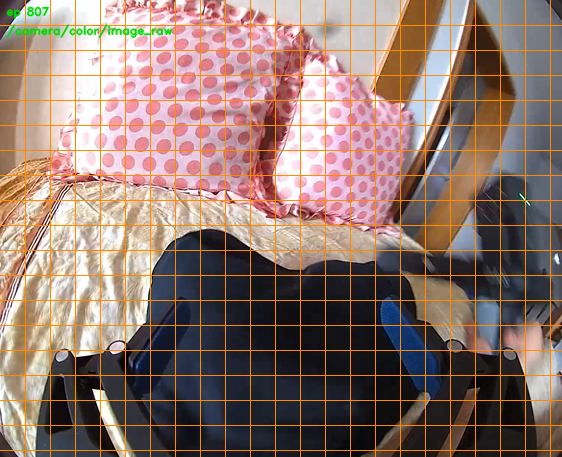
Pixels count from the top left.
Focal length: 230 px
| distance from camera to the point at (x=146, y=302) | 21 cm |
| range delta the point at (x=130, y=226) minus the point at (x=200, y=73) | -6 cm |
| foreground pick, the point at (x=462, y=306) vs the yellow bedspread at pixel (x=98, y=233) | The yellow bedspread at pixel (x=98, y=233) |
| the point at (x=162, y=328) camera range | 8 cm |
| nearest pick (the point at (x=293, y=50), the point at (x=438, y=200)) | The point at (x=293, y=50) |
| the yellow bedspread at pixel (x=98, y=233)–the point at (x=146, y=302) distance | 14 cm |
